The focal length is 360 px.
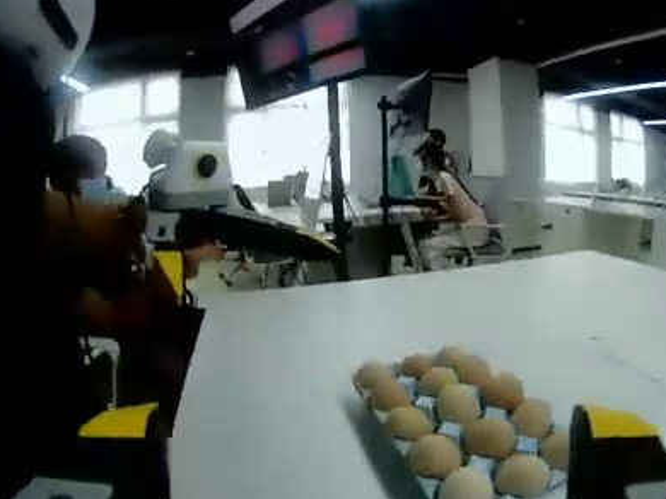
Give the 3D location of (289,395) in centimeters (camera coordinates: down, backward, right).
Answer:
(17.2, -39.8, -5.4)

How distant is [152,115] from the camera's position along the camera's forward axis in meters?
4.168

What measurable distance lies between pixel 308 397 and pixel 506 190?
421.9 cm

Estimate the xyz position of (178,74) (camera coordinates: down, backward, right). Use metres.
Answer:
(-2.332, -4.112, -2.142)

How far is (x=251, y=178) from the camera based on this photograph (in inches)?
174.93

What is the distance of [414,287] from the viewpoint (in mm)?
771

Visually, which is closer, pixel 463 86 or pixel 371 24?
pixel 371 24

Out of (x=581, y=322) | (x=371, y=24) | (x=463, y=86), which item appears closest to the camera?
(x=581, y=322)

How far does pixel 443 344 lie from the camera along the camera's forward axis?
50.2cm

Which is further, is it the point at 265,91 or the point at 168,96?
the point at 168,96

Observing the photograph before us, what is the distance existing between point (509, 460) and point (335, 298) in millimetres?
537

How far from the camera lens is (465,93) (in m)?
4.617

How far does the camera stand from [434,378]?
0.330 metres

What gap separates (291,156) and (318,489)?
14.651 feet

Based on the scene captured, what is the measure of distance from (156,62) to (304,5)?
4067 millimetres

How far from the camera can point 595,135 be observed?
4.736 metres

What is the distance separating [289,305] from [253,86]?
753mm

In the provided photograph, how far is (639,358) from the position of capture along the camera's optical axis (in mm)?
353

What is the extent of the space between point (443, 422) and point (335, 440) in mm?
107

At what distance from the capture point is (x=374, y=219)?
7.422 ft

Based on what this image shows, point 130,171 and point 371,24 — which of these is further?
point 130,171

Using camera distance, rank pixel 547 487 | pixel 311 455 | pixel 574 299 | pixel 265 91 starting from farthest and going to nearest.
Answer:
pixel 265 91 > pixel 574 299 > pixel 311 455 > pixel 547 487

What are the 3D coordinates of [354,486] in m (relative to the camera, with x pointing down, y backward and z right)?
(0.198, -0.253, 0.013)
